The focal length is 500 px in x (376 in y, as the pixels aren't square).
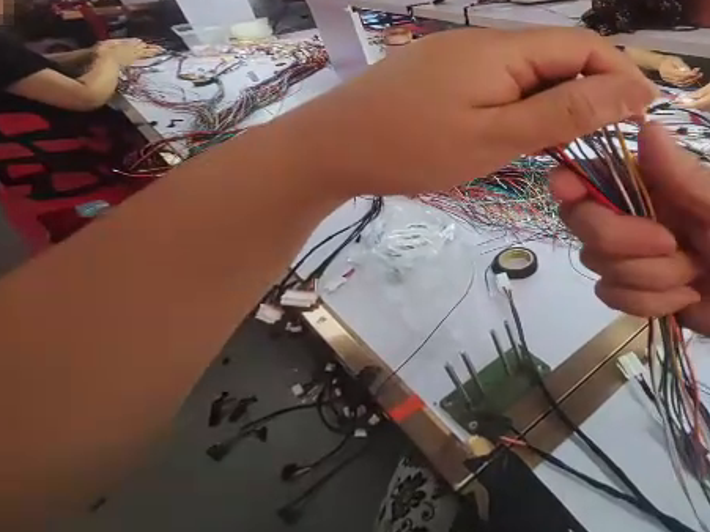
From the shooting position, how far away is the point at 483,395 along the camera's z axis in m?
0.515

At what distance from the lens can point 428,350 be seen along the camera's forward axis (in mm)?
571

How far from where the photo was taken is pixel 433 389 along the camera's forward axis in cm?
54.3

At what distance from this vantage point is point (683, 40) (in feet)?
1.078

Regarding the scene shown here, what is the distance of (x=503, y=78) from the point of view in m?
0.134

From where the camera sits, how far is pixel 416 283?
0.605 metres

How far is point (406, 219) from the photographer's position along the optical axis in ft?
2.260

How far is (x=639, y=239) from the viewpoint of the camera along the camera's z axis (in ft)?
0.515
